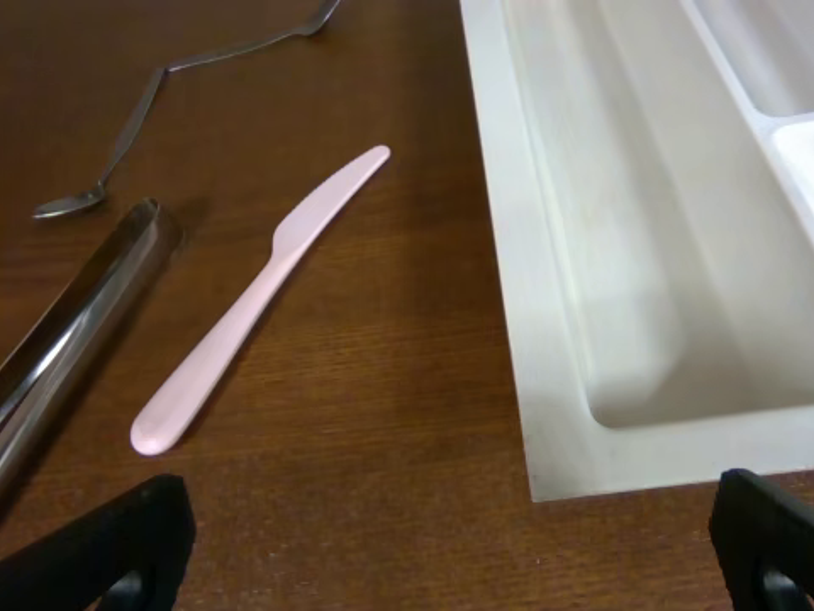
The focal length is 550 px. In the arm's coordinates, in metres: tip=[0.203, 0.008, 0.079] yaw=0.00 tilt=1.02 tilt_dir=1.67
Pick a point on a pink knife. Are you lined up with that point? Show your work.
Pink knife: at (173, 406)
Spot straight below the gripper: (499, 570)
Gap right in the picture ≈ -0.127 m
Gap up in the picture ≈ 0.060 m
Picture right, in the arm's axes = (cos(yaw), sin(yaw)) = (cos(0.00), sin(0.00)) = (1.000, 0.000)
Picture up, in the arm's axes = (-sin(yaw), cos(yaw)) = (0.000, 1.000)
Move = gap right · picture right + gap up · picture up = -0.127 · (1.000, 0.000) + 0.060 · (0.000, 1.000) = (-0.127, 0.060) m
New position = tip + move = (0.203, 0.008) + (-0.127, 0.060) = (0.076, 0.068) m
Length of the move = √((-0.127)² + 0.060²) = 0.140 m
Lined up (within 0.02 m)? 0.140 ≥ 0.02, so no
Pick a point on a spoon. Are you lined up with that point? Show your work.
Spoon: at (83, 201)
Spot straight below the gripper: (499, 570)
Gap right in the picture ≈ -0.219 m
Gap up in the picture ≈ 0.183 m
Picture right, in the arm's axes = (cos(yaw), sin(yaw)) = (cos(0.00), sin(0.00)) = (1.000, 0.000)
Picture up, in the arm's axes = (-sin(yaw), cos(yaw)) = (0.000, 1.000)
Move = gap right · picture right + gap up · picture up = -0.219 · (1.000, 0.000) + 0.183 · (0.000, 1.000) = (-0.219, 0.183) m
New position = tip + move = (0.203, 0.008) + (-0.219, 0.183) = (-0.016, 0.191) m
Length of the move = √((-0.219)² + 0.183²) = 0.285 m
Lined up (within 0.02 m)? 0.285 ≥ 0.02, so no
